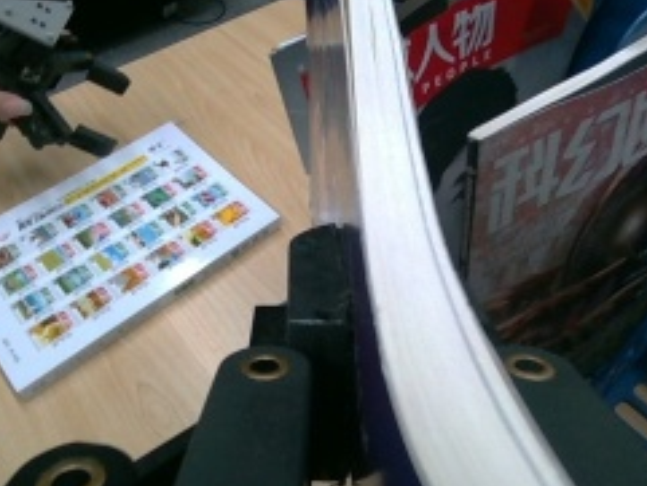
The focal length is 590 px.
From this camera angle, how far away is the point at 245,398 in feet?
0.22

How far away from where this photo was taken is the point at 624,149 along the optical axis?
0.29m

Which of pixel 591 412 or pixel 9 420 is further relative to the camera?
pixel 9 420

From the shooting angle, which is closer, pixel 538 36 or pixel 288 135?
pixel 538 36

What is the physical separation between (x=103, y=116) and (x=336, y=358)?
65.2cm

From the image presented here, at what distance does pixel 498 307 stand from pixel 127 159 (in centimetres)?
42.2

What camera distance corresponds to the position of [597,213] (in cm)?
30.7

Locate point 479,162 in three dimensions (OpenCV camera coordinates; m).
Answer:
(0.062, -0.032, 0.234)

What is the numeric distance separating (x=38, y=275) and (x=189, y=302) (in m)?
0.13

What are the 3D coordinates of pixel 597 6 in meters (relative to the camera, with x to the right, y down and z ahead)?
(0.160, -0.138, 0.340)

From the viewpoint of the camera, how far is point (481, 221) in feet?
0.84

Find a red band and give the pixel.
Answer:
(495, 17)

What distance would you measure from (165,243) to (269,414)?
1.557ft

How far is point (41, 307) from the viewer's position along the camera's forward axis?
18.77 inches

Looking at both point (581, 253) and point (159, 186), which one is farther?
point (159, 186)

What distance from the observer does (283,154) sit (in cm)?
61.5

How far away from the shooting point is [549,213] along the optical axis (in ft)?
0.92

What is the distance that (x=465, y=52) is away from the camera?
329 mm
